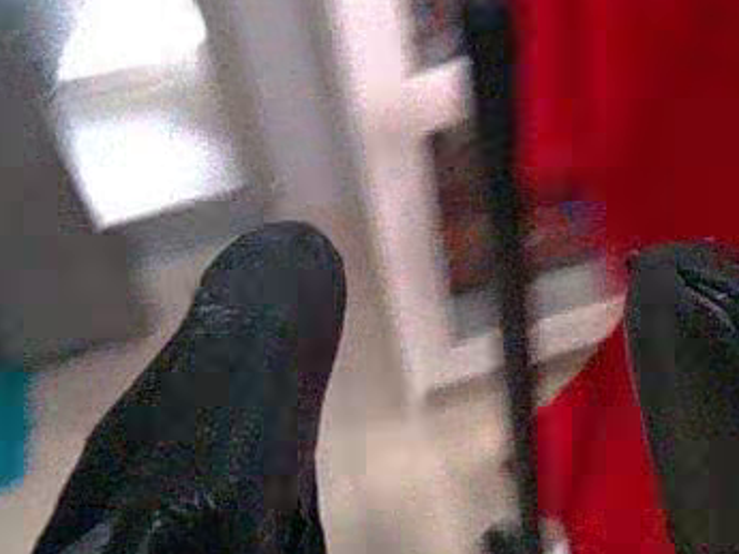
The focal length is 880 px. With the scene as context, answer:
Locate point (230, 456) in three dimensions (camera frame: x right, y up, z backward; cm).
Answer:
(-1.0, -1.3, -6.5)

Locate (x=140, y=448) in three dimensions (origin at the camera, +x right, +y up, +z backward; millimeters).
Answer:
(-17, -12, -65)

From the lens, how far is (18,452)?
109.1 cm

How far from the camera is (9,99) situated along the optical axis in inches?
36.49

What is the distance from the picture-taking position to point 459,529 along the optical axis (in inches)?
37.34

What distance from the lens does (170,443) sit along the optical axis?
65 millimetres

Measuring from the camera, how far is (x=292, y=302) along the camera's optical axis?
0.08m

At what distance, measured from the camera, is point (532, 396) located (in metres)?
0.49

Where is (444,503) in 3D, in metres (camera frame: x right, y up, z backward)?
(0.084, -0.247, -0.970)

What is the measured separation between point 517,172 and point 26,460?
905 mm

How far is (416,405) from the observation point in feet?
3.49

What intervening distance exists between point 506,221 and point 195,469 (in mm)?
322

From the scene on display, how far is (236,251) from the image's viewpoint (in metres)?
0.09

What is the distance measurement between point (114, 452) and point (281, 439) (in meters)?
0.01

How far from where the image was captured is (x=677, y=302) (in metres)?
0.08
